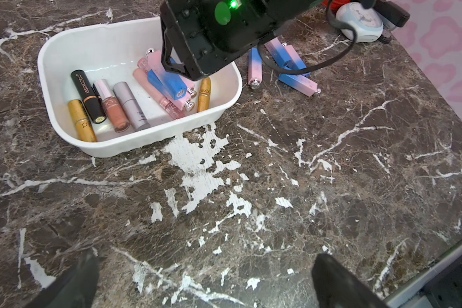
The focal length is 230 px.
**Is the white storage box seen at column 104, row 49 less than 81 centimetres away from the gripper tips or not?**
yes

